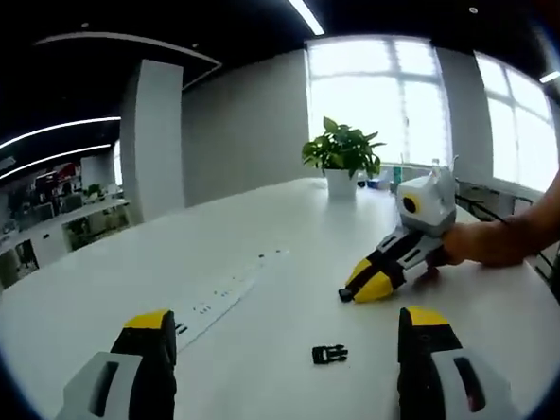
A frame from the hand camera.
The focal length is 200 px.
- What distance separates the point at <250, 101> from the camera?
- The picture puts the point at <250, 101> at a depth of 250 cm.
- is the white pot seen at <341, 184> behind the point at <240, 233> depth-wise
- Yep
- I need to know which of the point at <274, 137> and the white tabletop seen at <253, 238> is farther from the camera.
- Between the point at <274, 137> and the white tabletop seen at <253, 238>, the more distant from the lens is the point at <274, 137>.
- Is the point at <340, 119> at less than 300 cm from the camera?
- Yep
- Please tell me the depth of the point at <295, 132> as seen from the camera.
- From where the picture was taken, the point at <295, 132> is about 235 cm away.
- How far back from the lens is the point at <219, 221>?
- The z-distance from the camera to the point at <219, 221> is 59 cm.
- Under 110 cm from the camera, the point at <208, 88>?
- Nope
